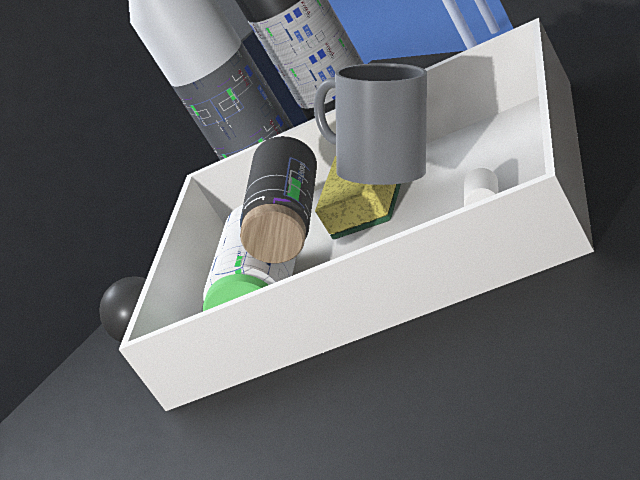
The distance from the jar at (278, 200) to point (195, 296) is 19.0 centimeters.
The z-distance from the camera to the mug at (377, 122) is 109.4 centimeters.
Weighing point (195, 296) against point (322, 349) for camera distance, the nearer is point (322, 349).
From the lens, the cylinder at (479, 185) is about 106.8 centimeters away.
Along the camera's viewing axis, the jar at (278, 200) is 106.9 centimeters out.
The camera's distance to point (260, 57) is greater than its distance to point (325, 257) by 182.8 centimeters.
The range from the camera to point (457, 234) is 96.5 centimeters.
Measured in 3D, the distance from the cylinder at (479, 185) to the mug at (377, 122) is 10.7 centimeters.
